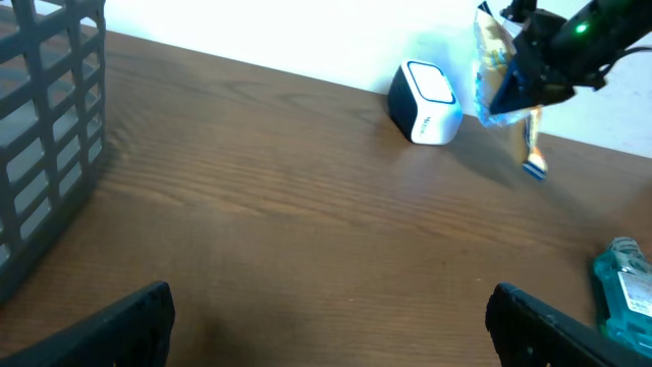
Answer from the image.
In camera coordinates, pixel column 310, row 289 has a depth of 27 centimetres.
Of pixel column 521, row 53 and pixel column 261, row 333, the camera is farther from pixel column 521, row 53.
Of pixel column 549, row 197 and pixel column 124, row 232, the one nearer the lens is pixel column 124, row 232.
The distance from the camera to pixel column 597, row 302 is 36 centimetres.
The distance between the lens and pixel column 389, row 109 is 56 centimetres.
